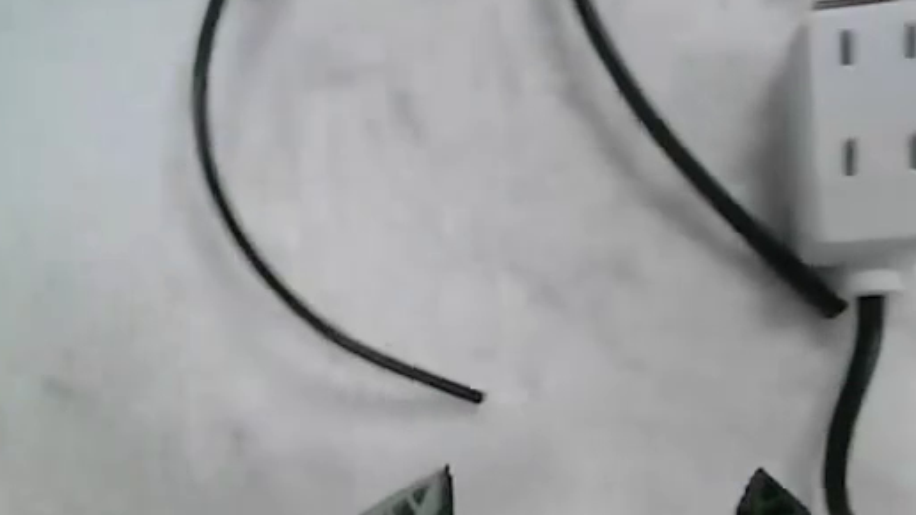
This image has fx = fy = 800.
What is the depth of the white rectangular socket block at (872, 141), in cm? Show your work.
Real size ≈ 5.3 cm
Edges: (872, 4), (872, 270)
Apparent size = 270 - 4 = 266 px
Distance from the camera = focal length · real size / apparent size = 800 · 5.3 / 266 = 15.9 cm
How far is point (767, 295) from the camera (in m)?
0.177
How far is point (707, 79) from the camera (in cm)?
18.2
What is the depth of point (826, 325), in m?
0.175
